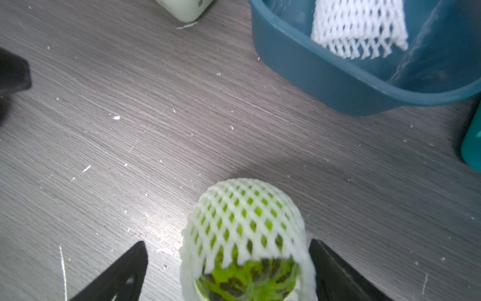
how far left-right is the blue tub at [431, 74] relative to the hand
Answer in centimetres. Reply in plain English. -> The left/right displacement of the blue tub at [431, 74] relative to the tool tip is 14.9 centimetres to the right.
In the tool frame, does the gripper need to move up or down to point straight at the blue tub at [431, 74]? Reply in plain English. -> To aim directly at the blue tub at [431, 74], the end effector must shift, in its own frame, up.
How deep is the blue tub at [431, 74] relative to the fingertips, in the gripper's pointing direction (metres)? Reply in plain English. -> Moving straight along its axis, the tool tip reaches the level of the blue tub at [431, 74] after 0.076 metres.
